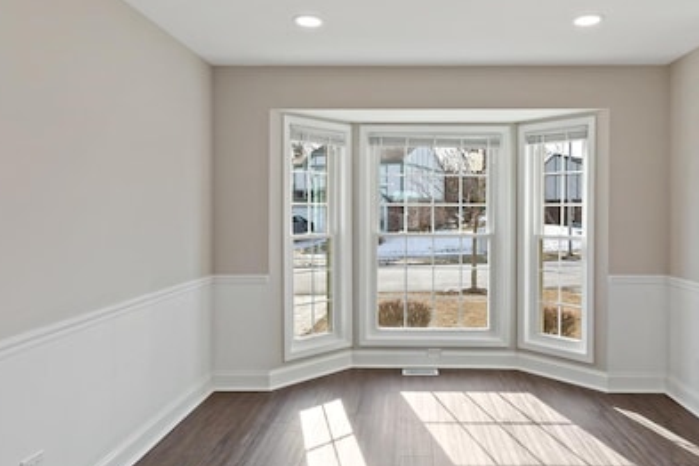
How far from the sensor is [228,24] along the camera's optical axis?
332cm

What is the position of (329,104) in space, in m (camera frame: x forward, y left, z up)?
(4.22, 0.14, 1.00)

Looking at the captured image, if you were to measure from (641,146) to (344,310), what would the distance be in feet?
9.00

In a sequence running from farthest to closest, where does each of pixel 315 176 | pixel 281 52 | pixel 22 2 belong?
pixel 315 176
pixel 281 52
pixel 22 2

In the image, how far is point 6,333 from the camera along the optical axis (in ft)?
7.31

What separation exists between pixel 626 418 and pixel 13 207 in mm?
3640

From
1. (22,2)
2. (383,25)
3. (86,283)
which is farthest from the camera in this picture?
(383,25)

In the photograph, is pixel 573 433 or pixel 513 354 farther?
pixel 513 354

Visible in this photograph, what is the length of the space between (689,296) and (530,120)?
1.82m

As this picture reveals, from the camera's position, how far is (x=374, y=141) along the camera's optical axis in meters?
4.81

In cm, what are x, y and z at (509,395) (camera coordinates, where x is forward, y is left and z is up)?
(401, -119, -120)

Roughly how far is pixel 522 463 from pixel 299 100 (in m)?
2.92

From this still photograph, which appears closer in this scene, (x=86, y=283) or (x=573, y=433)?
(x=86, y=283)

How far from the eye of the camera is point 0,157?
7.12ft

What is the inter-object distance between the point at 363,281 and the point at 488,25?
8.12 feet

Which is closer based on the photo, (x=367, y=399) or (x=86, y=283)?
(x=86, y=283)

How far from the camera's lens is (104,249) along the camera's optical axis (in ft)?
9.37

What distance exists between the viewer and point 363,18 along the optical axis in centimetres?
313

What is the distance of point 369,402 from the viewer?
3.97 meters

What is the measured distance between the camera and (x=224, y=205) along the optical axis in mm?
4311

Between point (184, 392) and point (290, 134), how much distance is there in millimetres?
2040

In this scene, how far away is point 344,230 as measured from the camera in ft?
15.7

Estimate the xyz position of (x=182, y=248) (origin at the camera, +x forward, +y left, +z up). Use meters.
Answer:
(3.80, 1.10, -0.09)
